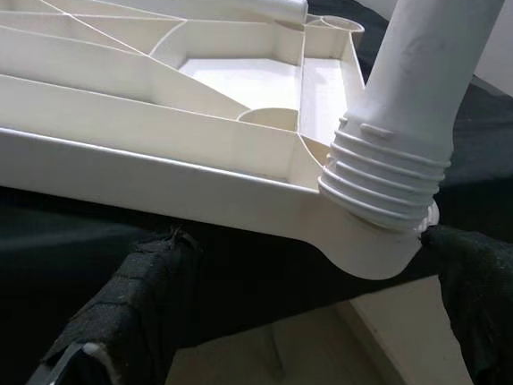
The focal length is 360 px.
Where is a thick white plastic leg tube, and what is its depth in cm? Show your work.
Pixel: (391, 146)
Opposite edges: (368, 81), (455, 114)
Apparent size = √((455 − 368)² + (114 − 81)²) = 93 px
Real size ≈ 3.5 cm
Distance from the camera = focal length × real size / apparent size = 360 × 3.5 / 93 = 13.5 cm
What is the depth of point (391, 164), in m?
0.132
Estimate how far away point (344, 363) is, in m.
0.859
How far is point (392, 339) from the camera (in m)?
0.804
